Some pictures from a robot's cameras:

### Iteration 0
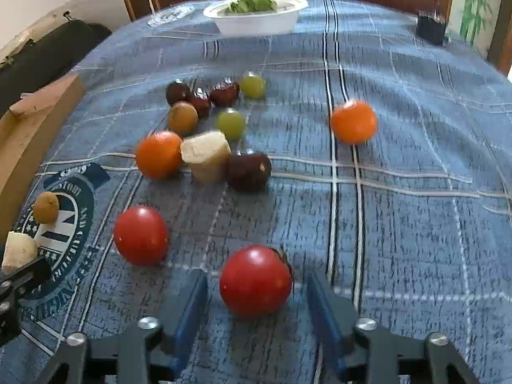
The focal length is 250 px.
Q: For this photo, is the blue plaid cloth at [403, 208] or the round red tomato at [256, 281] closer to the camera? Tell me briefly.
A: the round red tomato

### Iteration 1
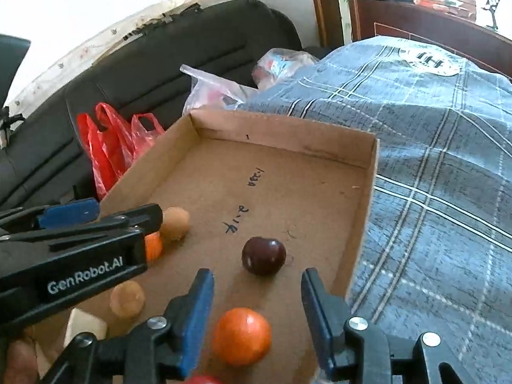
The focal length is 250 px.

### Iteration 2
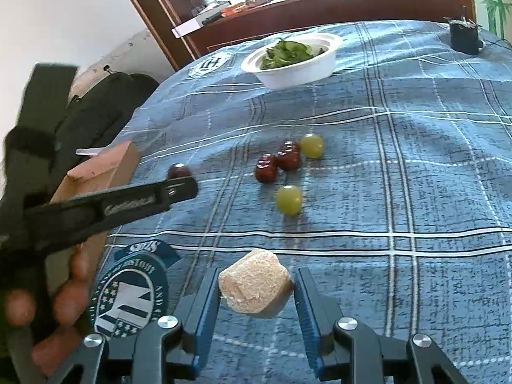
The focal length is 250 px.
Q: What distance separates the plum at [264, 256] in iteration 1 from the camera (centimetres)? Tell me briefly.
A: Approximately 15.9 centimeters.

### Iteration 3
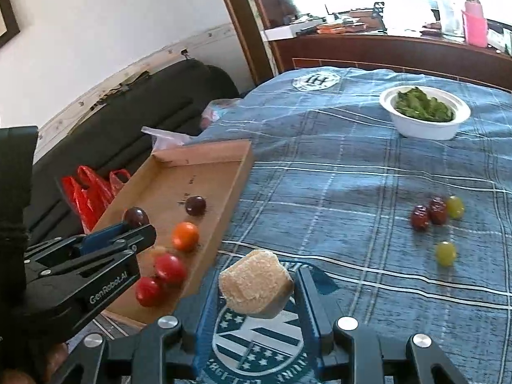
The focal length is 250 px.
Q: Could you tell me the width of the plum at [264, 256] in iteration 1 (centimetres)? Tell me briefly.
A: About 2.9 centimeters.
